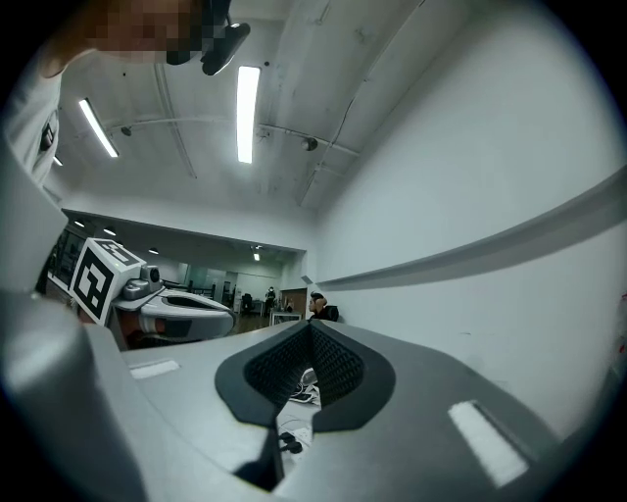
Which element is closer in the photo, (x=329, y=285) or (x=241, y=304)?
(x=329, y=285)

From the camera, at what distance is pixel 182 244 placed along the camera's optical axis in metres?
4.301

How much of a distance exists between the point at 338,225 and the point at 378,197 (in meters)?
0.905

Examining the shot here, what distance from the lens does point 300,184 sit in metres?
2.791

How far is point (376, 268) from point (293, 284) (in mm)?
3368

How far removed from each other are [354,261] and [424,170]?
3.730ft

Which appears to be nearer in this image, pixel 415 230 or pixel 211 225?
pixel 415 230

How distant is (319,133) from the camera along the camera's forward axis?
1671mm

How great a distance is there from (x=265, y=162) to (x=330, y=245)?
178.3cm

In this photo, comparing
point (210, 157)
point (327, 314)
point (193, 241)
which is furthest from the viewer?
point (193, 241)

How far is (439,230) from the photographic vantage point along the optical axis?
75.3 centimetres

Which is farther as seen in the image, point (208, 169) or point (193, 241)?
point (193, 241)

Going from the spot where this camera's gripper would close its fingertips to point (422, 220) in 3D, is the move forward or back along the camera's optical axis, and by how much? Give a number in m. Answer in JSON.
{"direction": "forward", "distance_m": 0.775}

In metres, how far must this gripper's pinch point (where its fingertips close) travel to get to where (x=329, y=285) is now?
2.519

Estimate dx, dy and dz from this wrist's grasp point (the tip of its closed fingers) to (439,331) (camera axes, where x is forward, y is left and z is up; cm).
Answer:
(62.4, -83.6, -51.1)

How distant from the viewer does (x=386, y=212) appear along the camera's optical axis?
1251 millimetres

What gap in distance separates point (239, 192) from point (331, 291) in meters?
2.695

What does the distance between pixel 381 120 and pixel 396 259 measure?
5.286 ft

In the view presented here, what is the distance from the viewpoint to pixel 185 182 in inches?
95.16

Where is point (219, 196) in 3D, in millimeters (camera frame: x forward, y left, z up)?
(2641, 1954, 1046)

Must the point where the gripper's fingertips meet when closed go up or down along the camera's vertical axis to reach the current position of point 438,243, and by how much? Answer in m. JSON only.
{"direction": "up", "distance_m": 0.076}

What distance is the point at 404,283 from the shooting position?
1.125m

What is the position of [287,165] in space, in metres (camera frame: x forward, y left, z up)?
(2.295, 0.467, 1.396)

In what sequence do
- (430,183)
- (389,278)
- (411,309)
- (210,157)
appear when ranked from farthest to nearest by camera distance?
(210,157)
(389,278)
(411,309)
(430,183)

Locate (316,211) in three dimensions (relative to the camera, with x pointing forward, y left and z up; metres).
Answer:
(3.376, -0.043, 0.843)

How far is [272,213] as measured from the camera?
9.756 feet

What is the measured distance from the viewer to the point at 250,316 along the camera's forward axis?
4.571 metres
